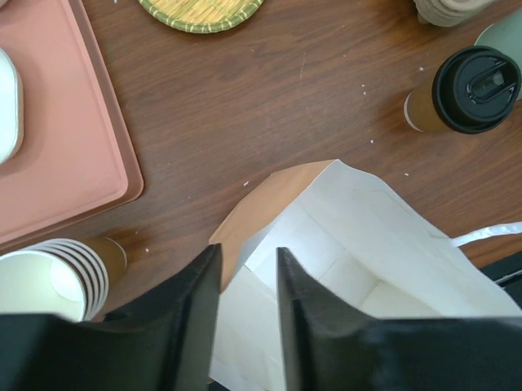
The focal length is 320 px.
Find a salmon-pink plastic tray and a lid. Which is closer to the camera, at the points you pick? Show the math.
Salmon-pink plastic tray: pixel (73, 170), depth ~ 37.2 cm
Lid: pixel (475, 90), depth ~ 31.8 cm
Comparison: 31.8 < 37.2
Closer: lid
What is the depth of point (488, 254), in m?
0.439
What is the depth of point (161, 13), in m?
0.367
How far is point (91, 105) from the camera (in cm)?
36.9
